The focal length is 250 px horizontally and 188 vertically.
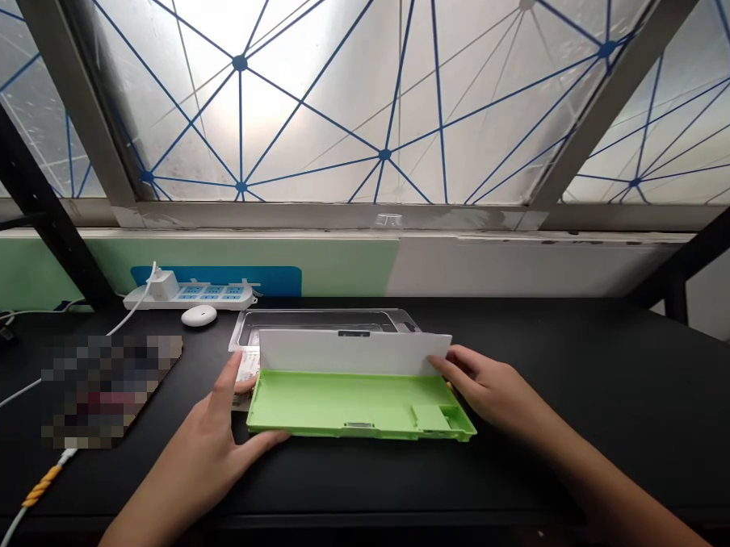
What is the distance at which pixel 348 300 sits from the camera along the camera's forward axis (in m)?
0.614

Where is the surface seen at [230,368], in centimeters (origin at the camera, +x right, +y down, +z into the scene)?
(-13.4, 12.8, 23.1)

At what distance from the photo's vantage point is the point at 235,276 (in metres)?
0.483

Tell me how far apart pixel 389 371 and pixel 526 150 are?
1.841 ft

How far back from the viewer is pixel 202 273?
0.456 metres

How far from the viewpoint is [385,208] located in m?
0.547

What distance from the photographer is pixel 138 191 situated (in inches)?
15.27

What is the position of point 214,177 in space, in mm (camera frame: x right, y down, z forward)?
(-274, -238, 420)

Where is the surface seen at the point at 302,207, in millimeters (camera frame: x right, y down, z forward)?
(-124, -176, 499)

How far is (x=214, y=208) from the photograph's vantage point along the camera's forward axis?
17.63 inches

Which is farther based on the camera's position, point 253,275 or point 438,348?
point 253,275

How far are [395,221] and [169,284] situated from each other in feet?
1.478

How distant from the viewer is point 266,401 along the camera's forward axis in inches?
10.47

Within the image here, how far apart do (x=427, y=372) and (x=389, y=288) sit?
0.896ft

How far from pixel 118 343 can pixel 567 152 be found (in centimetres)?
90.5

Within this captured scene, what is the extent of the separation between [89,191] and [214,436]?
0.626 metres

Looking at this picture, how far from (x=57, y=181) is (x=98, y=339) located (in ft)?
1.403

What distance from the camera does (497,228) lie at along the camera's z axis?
636 millimetres

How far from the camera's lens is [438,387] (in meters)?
0.336
